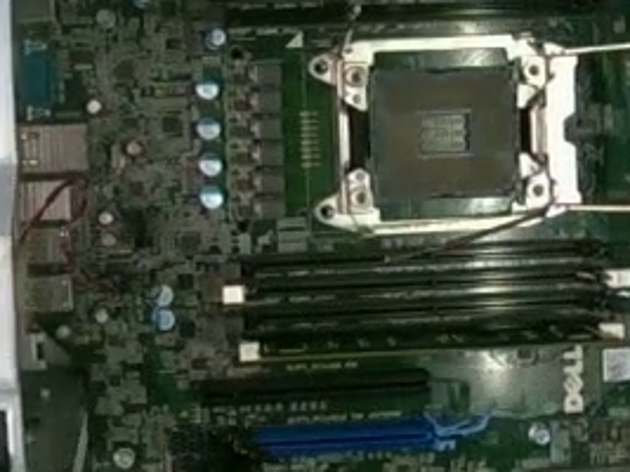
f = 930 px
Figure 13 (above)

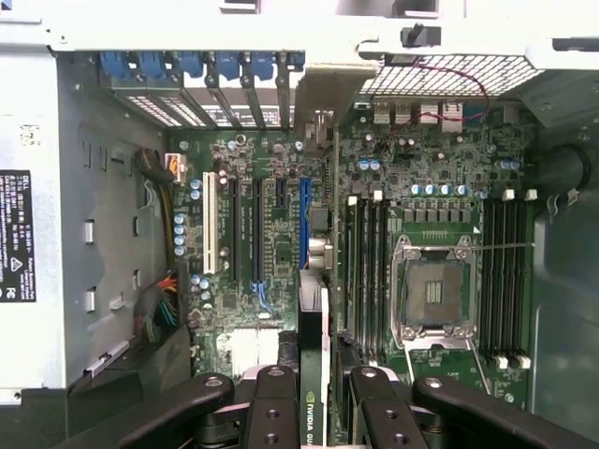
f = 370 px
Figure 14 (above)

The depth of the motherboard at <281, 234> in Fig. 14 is 0.325 m.
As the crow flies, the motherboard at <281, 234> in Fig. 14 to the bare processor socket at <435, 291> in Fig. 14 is 0.147 m.
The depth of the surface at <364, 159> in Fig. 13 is 0.365 m.
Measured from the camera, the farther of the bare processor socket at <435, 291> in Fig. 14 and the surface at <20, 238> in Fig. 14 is the bare processor socket at <435, 291> in Fig. 14.
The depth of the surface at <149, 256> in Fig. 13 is 0.354 m.
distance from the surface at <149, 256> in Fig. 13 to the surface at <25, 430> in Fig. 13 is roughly 0.150 m
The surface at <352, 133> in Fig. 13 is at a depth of 0.364 m.
